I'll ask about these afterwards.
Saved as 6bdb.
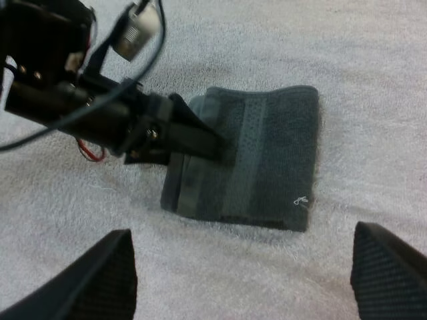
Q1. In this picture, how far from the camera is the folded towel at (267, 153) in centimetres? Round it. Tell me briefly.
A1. Looks like 43 cm.

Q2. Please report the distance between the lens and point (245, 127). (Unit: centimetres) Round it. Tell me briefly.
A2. Maybe 44 cm.

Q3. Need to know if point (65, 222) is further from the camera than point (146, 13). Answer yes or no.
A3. Yes.

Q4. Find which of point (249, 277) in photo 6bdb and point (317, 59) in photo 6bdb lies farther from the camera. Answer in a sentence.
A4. It would be point (317, 59) in photo 6bdb.

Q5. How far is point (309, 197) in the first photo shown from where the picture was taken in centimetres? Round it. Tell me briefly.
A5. Somewhere near 40 cm.

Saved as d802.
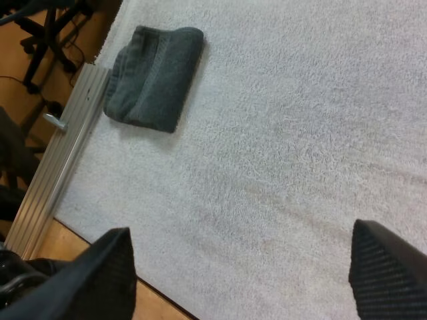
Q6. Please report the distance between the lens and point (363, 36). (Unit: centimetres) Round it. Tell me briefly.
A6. Close to 44 cm.

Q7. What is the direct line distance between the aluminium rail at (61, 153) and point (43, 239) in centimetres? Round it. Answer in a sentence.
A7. It comes to 14 cm.

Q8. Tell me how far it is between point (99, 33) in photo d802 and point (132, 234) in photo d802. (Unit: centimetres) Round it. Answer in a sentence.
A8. The distance is about 184 cm.

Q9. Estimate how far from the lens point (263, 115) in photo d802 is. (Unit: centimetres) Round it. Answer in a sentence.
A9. Its depth is about 48 cm.

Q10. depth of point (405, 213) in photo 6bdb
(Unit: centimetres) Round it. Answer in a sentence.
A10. That's 37 cm.

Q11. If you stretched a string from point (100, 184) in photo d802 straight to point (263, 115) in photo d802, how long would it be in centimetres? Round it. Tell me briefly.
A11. Close to 29 cm.

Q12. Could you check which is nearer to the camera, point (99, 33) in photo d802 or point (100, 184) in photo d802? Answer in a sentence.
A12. Pretty sure it's point (100, 184) in photo d802.

